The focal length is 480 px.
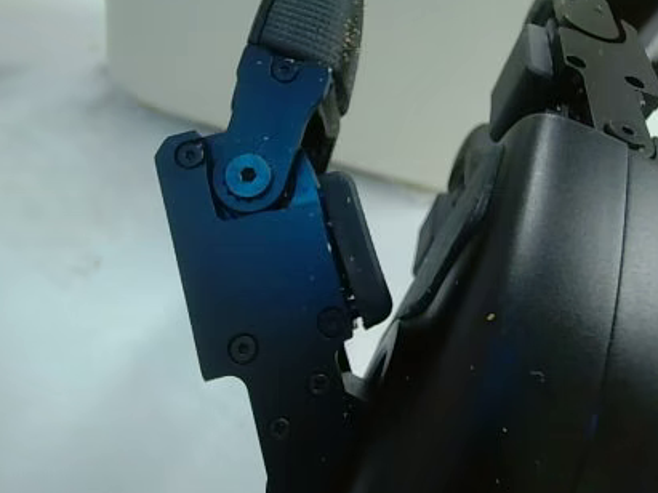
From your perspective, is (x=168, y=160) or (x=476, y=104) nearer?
(x=168, y=160)

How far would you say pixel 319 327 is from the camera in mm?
72

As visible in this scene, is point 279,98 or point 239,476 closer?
point 279,98

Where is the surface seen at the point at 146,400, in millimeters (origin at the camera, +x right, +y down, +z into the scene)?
(-60, 51, 168)

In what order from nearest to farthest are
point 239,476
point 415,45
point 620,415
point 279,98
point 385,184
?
1. point 620,415
2. point 279,98
3. point 239,476
4. point 415,45
5. point 385,184

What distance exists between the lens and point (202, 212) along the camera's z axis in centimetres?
7.4

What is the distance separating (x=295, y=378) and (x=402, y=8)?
0.169 meters

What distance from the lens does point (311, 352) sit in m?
0.071

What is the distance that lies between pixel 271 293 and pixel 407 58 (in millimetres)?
164

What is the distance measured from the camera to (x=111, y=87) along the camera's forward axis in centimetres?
26.6

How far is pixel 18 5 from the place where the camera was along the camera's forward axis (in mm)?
294

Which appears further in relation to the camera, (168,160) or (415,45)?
(415,45)

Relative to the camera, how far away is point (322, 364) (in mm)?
71

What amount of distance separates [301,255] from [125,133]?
20.6cm

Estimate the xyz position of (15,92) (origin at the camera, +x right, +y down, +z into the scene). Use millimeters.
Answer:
(-153, -76, 247)

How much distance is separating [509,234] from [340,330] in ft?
0.092

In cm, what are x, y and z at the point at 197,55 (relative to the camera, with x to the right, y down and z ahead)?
(-6.1, -9.0, 22.9)

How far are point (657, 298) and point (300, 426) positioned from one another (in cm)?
5.1

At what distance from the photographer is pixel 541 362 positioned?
5.4cm

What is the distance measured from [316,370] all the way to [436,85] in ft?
0.574

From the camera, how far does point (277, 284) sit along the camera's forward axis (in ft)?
0.237

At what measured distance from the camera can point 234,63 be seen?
0.228m

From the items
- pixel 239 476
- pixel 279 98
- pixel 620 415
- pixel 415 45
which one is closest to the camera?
pixel 620 415
